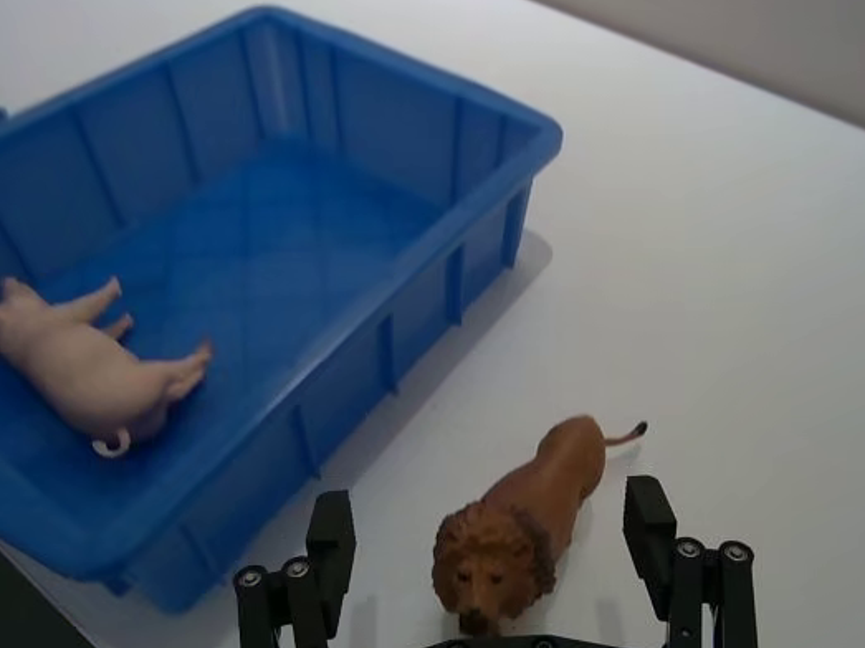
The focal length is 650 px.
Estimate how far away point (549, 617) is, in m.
0.215
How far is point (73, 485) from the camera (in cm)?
22.8
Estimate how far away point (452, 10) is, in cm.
50.3
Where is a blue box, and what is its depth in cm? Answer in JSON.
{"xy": [301, 195], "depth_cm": 33.9}
